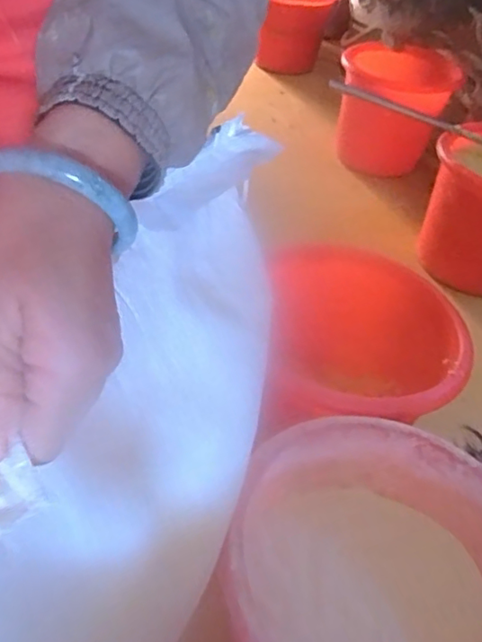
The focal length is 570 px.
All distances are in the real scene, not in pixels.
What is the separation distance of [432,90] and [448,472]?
123.3 centimetres

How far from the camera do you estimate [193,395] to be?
38.3cm

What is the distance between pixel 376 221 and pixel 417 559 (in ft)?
3.444

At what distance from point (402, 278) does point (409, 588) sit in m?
0.438

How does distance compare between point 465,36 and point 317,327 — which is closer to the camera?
point 317,327

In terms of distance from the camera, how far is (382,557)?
696 millimetres

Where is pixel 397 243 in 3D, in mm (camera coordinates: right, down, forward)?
(399, -205, 1525)

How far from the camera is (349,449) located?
71.0cm

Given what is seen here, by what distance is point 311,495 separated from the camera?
2.411 ft

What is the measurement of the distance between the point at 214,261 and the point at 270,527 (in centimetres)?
41.6

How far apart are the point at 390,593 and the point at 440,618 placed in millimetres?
53

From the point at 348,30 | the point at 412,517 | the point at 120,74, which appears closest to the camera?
the point at 120,74

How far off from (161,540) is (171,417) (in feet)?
0.265

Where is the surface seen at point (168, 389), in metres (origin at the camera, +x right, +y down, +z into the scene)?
(-0.048, 0.044, 0.369)

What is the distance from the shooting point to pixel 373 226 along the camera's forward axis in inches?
61.88

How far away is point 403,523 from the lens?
71.3cm

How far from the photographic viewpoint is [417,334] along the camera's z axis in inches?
34.81

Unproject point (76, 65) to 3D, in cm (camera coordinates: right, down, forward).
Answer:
(-6.5, -10.1, 21.5)

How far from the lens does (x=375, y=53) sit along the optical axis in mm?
1634

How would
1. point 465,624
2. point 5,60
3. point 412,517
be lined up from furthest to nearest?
point 412,517, point 465,624, point 5,60

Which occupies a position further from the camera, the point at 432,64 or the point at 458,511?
the point at 432,64

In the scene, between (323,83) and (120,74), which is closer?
(120,74)

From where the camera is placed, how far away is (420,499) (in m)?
0.700
